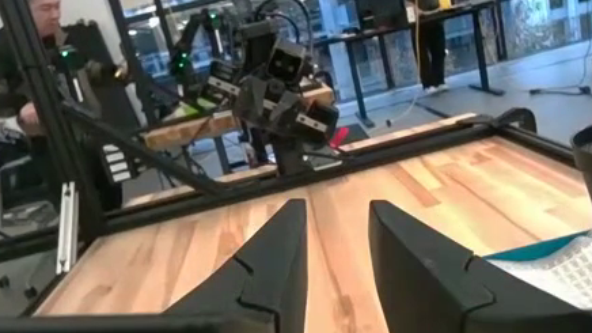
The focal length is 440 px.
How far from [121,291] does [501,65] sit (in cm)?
479.9

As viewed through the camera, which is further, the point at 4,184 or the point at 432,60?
the point at 432,60

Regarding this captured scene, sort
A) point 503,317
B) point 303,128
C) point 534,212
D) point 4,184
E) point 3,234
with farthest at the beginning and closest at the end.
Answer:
point 4,184 > point 3,234 > point 303,128 > point 534,212 > point 503,317

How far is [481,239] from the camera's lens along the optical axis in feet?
1.560

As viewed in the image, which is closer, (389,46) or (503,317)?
(503,317)

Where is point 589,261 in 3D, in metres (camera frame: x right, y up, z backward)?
(0.200, -0.064, -0.297)

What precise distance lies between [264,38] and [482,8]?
4.184 metres

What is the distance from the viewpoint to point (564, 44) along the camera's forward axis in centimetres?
437.1

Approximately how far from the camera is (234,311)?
5.8cm

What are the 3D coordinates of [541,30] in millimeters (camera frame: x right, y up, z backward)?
(2483, 1375, -4333)

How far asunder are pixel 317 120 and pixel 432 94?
4119mm

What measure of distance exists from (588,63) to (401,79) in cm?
177.5

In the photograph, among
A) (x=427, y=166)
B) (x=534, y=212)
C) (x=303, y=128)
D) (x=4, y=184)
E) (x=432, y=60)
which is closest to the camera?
(x=534, y=212)

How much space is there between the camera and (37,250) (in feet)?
2.581

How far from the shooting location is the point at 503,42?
14.253 feet

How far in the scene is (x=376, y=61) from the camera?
13.947ft

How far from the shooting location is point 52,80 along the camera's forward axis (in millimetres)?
693

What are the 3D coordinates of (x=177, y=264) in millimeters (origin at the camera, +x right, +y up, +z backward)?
(-159, -130, -602)

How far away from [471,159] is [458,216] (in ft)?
0.655

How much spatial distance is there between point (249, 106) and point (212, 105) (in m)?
0.062

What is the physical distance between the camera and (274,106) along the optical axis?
0.595m

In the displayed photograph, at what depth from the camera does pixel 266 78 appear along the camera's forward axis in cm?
61.3

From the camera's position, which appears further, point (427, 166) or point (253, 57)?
point (427, 166)
